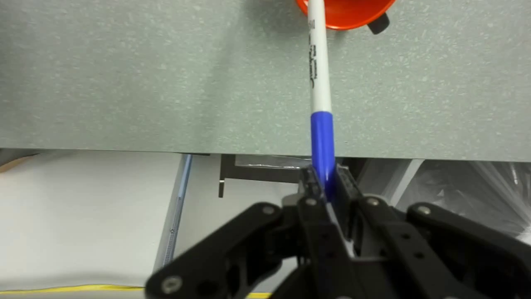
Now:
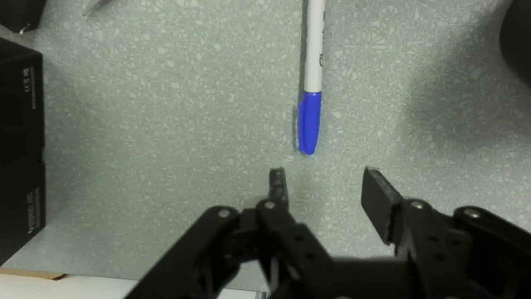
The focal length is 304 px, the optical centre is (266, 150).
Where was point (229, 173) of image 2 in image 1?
[124, 54]
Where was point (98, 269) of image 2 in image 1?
[23, 141]
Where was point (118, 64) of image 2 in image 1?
out of view
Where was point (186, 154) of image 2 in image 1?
[87, 37]
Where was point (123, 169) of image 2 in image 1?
[33, 49]
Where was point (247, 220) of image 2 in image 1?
on the gripper
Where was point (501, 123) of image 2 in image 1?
[304, 20]
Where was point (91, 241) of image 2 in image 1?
[12, 116]
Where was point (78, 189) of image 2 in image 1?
out of view
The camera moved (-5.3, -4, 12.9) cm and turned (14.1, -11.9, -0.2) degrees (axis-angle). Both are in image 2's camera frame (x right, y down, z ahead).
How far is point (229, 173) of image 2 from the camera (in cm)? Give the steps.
Same point in image 1: (124, 54)
Lens distortion: small
With the camera's turn undone = (124, 54) rotated by (-14.1, 11.9, 0.2) degrees = (200, 135)
Disparity in y = 135 - 173 = -38 px
Pixels from centre = 135 - 150 = -15 px
Depth = (focal length * move down - pixels from centre * move ahead) / disparity = (304 * (-4) - (-15) * 12.9) / (-38) = (-1216 - (-193.5)) / (-38) = -1022.5 / (-38) = 26.9 cm
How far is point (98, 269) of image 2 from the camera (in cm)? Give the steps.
Same point in image 1: (23, 141)
Lens distortion: small
With the camera's turn undone = (23, 141) rotated by (-14.1, 11.9, 0.2) degrees = (109, 213)
Disparity in y = 213 - 269 = -56 px
Pixels from centre = 213 - 150 = 63 px
Depth = (focal length * move down - pixels from centre * move ahead) / disparity = (304 * (-4) - 63 * 12.9) / (-56) = (-1216 - 812.7) / (-56) = -2028.7 / (-56) = 36.2 cm
